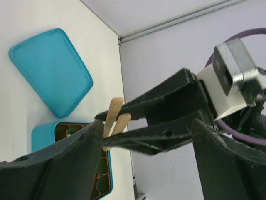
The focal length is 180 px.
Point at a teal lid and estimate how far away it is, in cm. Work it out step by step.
Pixel: (51, 71)
Edges: (31, 37), (81, 100)
Span in the image = √((81 − 31)² + (100 − 37)²) = 80 px
Actual span ≈ 18.9 cm
Distance = focal length × actual span ÷ span in the image = 180 × 18.9 ÷ 80 = 42.5 cm
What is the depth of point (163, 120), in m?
0.229
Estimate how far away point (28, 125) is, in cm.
35.6
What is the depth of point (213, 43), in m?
0.755
